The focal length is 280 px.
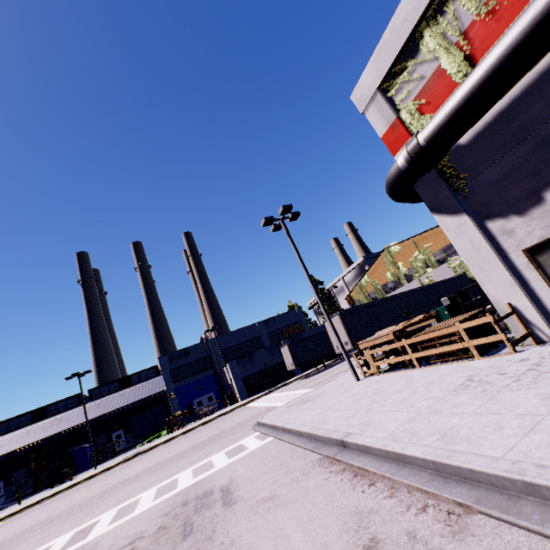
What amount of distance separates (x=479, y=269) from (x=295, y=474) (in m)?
8.15

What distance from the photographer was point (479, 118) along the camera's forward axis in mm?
7387

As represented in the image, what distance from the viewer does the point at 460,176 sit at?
8.69 metres

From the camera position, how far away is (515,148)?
24.4 feet

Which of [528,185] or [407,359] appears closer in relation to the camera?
[528,185]

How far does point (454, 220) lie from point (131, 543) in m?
12.9

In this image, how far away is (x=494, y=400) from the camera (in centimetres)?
531

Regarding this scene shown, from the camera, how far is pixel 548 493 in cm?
292

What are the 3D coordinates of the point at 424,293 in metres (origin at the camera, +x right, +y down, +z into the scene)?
(12.85, 1.59, 23.70)

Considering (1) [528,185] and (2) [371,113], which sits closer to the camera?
(1) [528,185]

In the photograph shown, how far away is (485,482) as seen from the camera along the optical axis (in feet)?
11.6

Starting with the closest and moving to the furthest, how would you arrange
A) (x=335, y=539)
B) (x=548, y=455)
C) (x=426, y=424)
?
(x=548, y=455), (x=335, y=539), (x=426, y=424)

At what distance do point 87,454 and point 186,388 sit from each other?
1383 cm

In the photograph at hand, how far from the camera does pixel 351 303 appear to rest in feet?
143

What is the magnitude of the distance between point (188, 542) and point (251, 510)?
4.49 feet

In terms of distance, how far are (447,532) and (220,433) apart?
17.4m

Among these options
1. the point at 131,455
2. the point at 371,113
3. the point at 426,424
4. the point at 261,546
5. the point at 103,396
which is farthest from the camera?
the point at 103,396

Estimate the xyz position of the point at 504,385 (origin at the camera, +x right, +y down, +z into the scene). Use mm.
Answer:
(4844, 2336, 5816)

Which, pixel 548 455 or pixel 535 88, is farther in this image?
pixel 535 88

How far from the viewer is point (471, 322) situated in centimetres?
830

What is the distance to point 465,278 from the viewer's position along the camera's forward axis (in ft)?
85.0

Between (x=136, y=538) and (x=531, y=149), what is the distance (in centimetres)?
1425

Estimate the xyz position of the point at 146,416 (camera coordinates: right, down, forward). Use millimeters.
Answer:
(-20410, 22458, 43688)
